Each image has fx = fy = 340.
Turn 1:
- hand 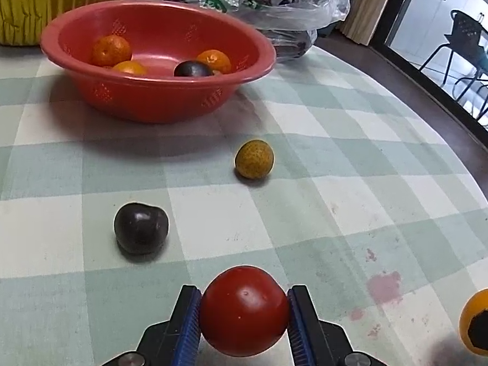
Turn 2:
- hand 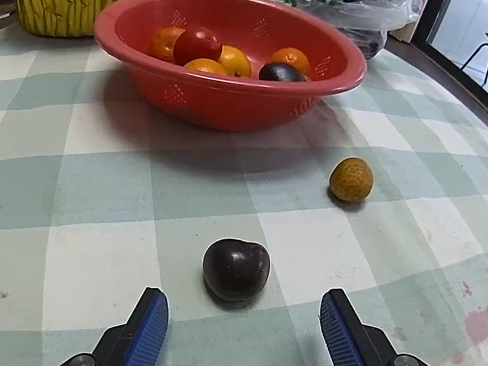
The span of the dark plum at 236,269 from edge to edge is 0.028 m.
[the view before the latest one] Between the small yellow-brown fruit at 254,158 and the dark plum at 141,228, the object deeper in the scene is the small yellow-brown fruit.
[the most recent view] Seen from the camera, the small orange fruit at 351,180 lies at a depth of 0.189 m.
